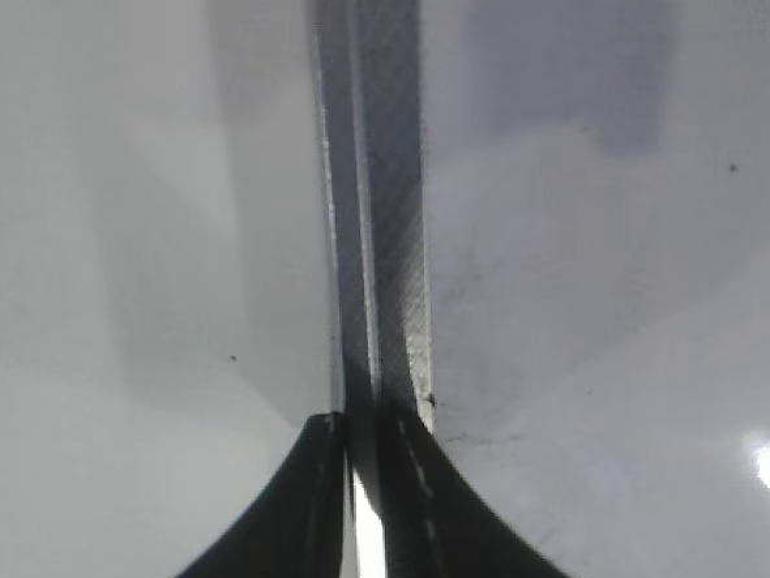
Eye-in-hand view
Measured from the camera, the frame strip at (x=386, y=261) is 111 millimetres away.
Centering the tool tip on the frame strip at (x=386, y=261) calls for a sideways translation of 3 millimetres right.
To point right at the frame strip at (x=386, y=261), the image-frame shift for the gripper is up.
